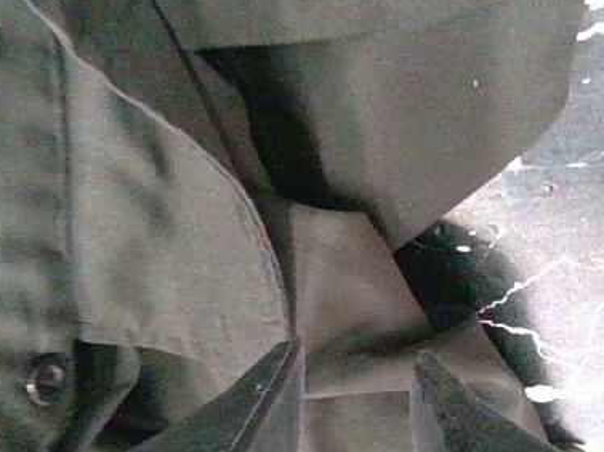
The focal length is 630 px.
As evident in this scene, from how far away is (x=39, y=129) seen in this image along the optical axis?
0.456 ft

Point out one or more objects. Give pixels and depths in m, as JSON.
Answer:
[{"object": "shirt", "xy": [181, 132], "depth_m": 0.131}]

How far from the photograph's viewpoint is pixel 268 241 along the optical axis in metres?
0.15

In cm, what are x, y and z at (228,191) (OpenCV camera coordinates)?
(-1.7, -0.8, 14.7)

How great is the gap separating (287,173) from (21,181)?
0.06m

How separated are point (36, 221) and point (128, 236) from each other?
0.02 meters

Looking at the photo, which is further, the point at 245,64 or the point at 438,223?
the point at 438,223

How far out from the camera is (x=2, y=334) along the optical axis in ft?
0.48

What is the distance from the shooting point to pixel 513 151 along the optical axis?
0.16 metres

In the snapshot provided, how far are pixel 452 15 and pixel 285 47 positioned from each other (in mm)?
38

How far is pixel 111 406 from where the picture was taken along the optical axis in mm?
178

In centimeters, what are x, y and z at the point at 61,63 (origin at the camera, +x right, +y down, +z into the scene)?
(-4.9, -3.3, 13.7)

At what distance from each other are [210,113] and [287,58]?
0.02 m

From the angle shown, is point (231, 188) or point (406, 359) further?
point (406, 359)

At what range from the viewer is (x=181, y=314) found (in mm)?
164

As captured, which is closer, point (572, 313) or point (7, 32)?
point (7, 32)

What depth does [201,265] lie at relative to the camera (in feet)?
0.51

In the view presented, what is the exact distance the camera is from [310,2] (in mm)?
137
